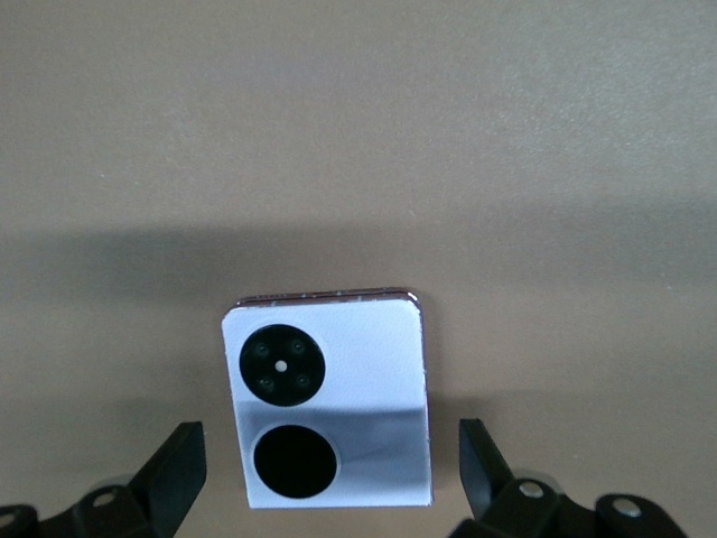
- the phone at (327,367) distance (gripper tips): 1.1 inches
